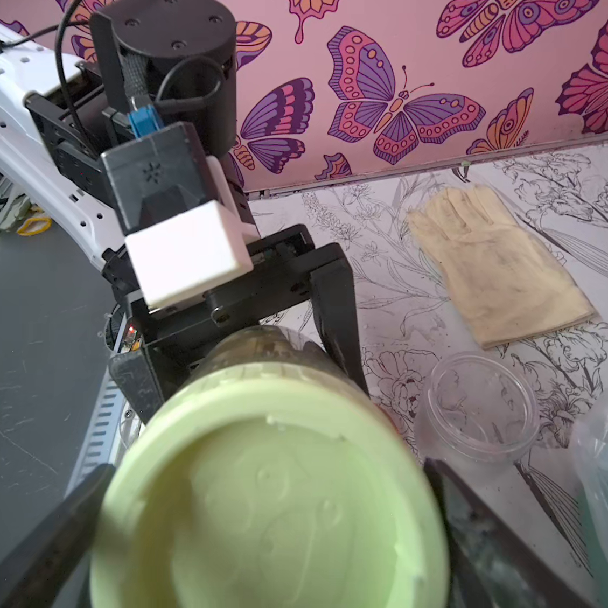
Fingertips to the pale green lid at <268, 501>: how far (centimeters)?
2.0
